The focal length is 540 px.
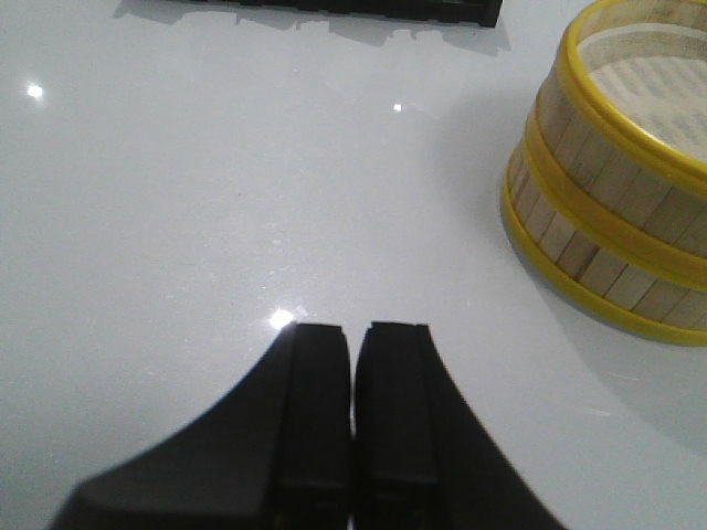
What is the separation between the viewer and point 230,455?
0.071 meters

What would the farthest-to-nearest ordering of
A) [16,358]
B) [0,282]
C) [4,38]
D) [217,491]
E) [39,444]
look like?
[4,38] > [0,282] > [16,358] > [39,444] > [217,491]

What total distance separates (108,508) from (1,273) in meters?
0.343

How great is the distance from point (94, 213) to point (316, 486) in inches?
14.17

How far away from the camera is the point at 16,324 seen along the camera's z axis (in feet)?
1.051

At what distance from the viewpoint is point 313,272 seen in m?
0.363

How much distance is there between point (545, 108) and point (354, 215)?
0.148m

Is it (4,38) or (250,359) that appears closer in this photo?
(250,359)

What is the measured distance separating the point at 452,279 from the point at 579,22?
0.183m

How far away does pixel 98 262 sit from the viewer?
354mm

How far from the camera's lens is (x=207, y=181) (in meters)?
0.409

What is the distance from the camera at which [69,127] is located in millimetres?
436

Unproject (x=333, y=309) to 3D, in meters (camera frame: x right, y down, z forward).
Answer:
(-0.014, 0.044, 0.345)

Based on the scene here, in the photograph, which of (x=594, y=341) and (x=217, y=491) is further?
(x=594, y=341)

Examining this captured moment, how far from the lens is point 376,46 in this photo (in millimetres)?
554

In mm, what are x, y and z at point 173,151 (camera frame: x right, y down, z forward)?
(-142, -70, 428)

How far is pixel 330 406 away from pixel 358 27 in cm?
55.1

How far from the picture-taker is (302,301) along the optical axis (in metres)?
0.347

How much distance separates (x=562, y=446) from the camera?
30.1 centimetres

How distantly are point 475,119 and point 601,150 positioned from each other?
200mm

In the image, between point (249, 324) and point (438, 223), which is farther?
point (438, 223)

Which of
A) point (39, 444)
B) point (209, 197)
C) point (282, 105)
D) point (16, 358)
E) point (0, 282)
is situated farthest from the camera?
point (282, 105)

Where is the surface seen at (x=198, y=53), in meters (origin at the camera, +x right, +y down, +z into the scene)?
(-0.149, -0.178, 0.520)
